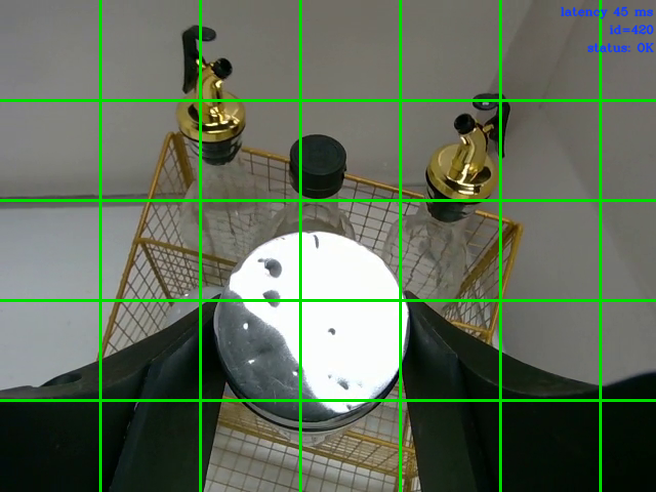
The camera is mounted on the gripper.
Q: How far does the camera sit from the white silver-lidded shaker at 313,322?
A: 11.4 centimetres or so.
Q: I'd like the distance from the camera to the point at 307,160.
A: Close to 21.6 centimetres.
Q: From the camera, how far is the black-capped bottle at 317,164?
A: Depth: 21.5 centimetres.
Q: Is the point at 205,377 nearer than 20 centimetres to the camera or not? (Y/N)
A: Y
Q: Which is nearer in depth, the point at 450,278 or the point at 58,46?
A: The point at 450,278, it seems.
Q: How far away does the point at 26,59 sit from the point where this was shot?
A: 39.1 centimetres from the camera.
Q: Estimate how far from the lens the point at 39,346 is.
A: Around 42.5 centimetres.
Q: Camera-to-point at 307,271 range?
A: Approximately 12.4 centimetres.
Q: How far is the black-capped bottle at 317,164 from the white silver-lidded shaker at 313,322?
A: Somewhere around 12.0 centimetres.
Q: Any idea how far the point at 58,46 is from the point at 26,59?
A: I'd say 3.7 centimetres.
